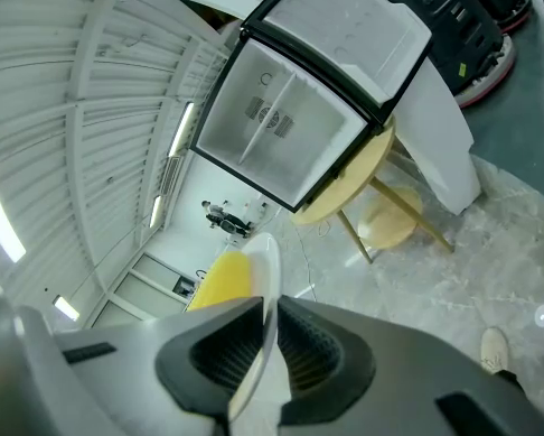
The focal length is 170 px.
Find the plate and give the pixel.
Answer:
(260, 270)

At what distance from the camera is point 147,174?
3062 millimetres

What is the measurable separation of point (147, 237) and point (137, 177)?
2.359m

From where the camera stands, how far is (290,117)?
0.630m

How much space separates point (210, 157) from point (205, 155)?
0.022 metres

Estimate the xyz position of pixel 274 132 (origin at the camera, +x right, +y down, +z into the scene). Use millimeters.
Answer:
(12, -362, 674)

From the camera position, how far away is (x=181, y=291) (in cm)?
462.1

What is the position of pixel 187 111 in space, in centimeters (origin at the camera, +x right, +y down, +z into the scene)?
(-156.5, -197.0, 264.4)

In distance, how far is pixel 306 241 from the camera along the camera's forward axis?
6.286 feet

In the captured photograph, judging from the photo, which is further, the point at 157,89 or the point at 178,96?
the point at 178,96

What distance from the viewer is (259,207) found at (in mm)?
4373

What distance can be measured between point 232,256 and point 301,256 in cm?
176.8

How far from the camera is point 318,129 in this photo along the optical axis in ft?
2.103

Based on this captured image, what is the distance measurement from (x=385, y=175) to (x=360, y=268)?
821 mm

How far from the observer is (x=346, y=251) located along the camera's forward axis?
1287 mm

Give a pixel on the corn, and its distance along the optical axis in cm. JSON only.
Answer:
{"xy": [216, 278], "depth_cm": 13.3}

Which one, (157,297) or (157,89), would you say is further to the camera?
(157,297)

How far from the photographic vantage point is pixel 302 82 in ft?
1.544

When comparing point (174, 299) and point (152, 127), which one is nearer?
point (152, 127)
